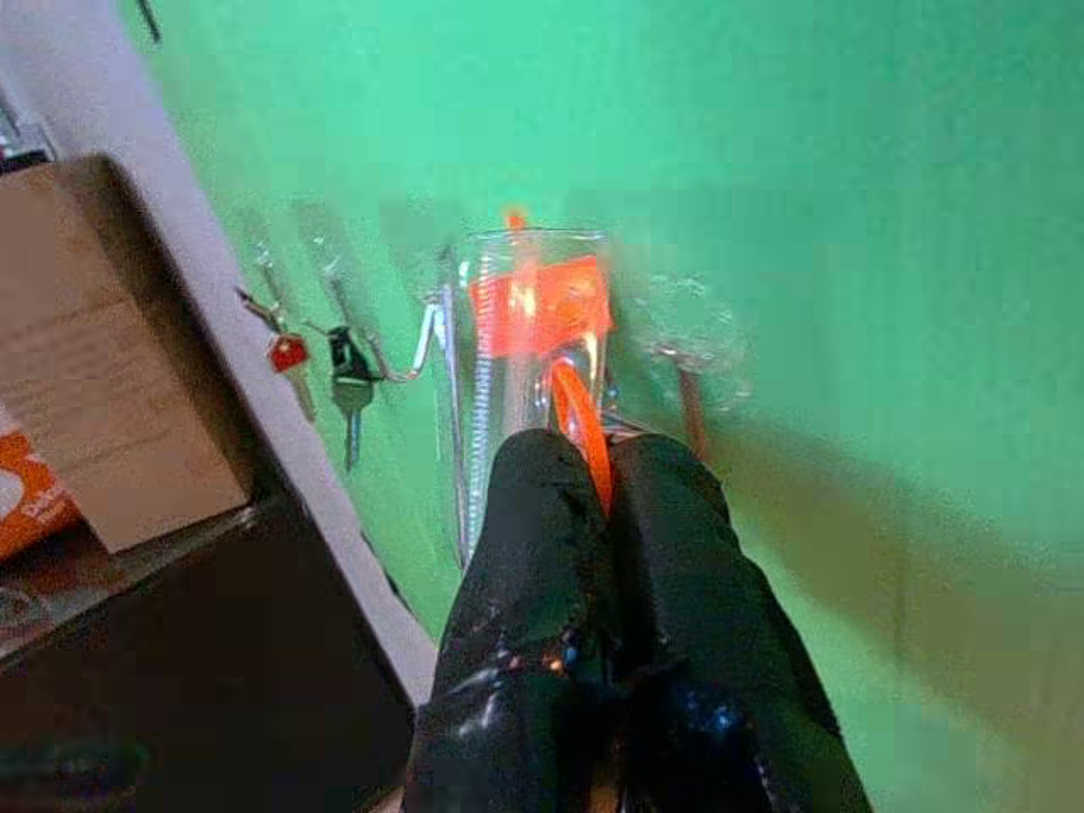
**Estimate the orange tag at pixel [532, 312]'s real width, not how big it looks in the image.**
1.4cm

**what length is the orange tag at pixel [532, 312]**
2.3cm

**I want to know how far the orange strap at pixel [569, 393] is from the camera.**
11.4cm

**How far is the orange tag at pixel [532, 312] away from the orange strap at pixel [569, 393]?**
1.6cm

**The orange tag at pixel [532, 312] is how far from the camera?**
11.7cm

